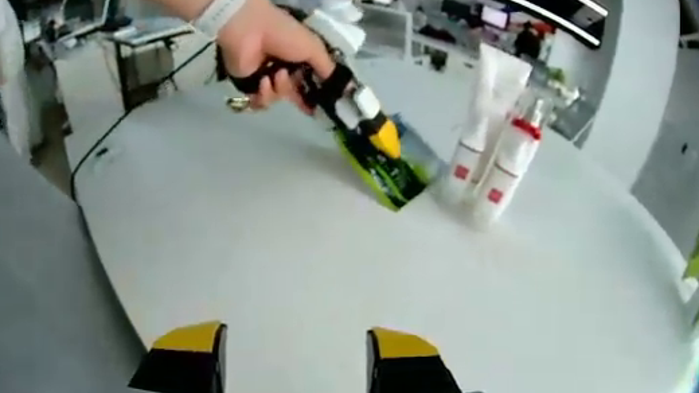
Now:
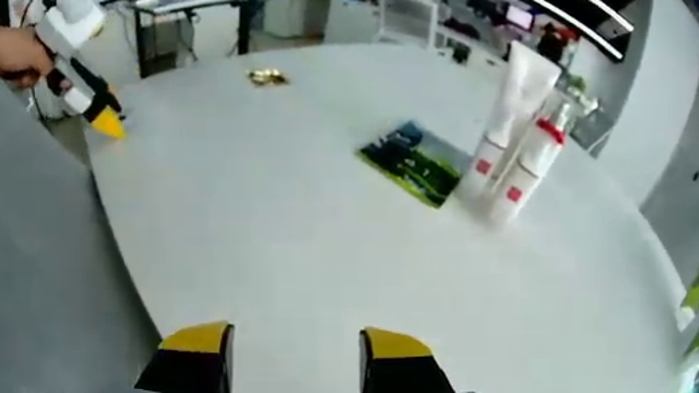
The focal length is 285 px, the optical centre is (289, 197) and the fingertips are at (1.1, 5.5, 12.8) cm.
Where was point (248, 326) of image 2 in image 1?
[239, 337]
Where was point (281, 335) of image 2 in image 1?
[274, 347]
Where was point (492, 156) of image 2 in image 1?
[469, 161]
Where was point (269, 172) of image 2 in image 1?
[253, 194]
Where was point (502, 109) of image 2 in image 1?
[475, 113]
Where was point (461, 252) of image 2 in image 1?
[448, 255]
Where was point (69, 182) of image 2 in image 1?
[58, 219]
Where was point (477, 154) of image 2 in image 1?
[454, 160]
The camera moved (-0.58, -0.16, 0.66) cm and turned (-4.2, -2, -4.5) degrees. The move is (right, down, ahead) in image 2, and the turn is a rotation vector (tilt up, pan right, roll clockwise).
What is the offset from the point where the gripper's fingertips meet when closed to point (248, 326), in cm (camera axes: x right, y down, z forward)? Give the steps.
Same point in image 1: (239, 337)
Lens distortion: too large to triangulate
Estimated depth ~ 17.0 cm
Right of the camera ~ -2.7 cm
Down from the camera ~ 8.3 cm
From the fingertips = (right, down, depth) - fingertips = (-2.7, 8.3, 17.0) - (1.1, 5.5, 12.8) = (-3.8, 2.8, 4.2) cm
Would the fingertips close on that exact spot? no
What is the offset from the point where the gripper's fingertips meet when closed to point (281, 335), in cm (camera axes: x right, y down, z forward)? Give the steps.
Same point in image 1: (274, 347)
Lens distortion: too large to triangulate
Estimated depth ~ 16.8 cm
Right of the camera ~ -0.5 cm
Down from the camera ~ 8.9 cm
From the fingertips = (right, down, depth) - fingertips = (-0.5, 8.9, 16.8) - (1.1, 5.5, 12.8) = (-1.6, 3.4, 4.0) cm
Would the fingertips close on that exact spot? no
